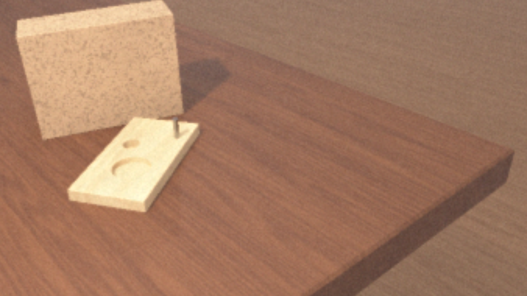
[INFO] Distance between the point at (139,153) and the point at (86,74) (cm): 7.8 centimetres
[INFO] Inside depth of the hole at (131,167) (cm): 0.4 centimetres
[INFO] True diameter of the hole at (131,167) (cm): 2.7 centimetres
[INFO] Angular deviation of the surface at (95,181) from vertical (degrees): 90 deg
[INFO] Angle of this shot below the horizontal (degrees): 31 deg
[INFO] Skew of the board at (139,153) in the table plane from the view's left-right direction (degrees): 76 deg
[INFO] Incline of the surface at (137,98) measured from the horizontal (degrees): 90 deg
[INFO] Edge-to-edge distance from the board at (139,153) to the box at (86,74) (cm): 0.5 centimetres
